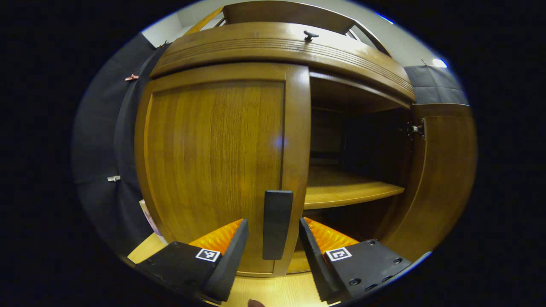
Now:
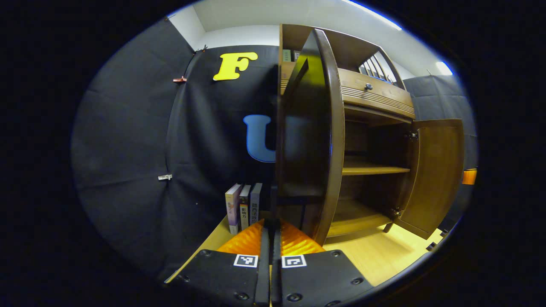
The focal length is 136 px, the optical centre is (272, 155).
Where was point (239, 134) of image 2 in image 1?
hidden
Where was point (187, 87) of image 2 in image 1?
[137, 84]
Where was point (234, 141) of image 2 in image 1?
hidden
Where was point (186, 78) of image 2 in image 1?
[137, 76]
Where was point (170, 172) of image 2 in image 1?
[119, 173]
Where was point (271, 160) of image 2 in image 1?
hidden
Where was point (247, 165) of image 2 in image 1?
hidden
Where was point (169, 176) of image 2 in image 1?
[117, 178]
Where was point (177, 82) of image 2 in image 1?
[129, 80]
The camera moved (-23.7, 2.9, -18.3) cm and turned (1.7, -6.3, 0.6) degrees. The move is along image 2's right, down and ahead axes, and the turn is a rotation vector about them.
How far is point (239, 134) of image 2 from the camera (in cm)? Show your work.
Match in image 1: hidden, so can't triangulate
Depth: about 76.8 cm
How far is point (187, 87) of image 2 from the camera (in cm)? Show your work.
Match in image 1: (137, 84)
Lens distortion: too large to triangulate
Depth: about 67.9 cm
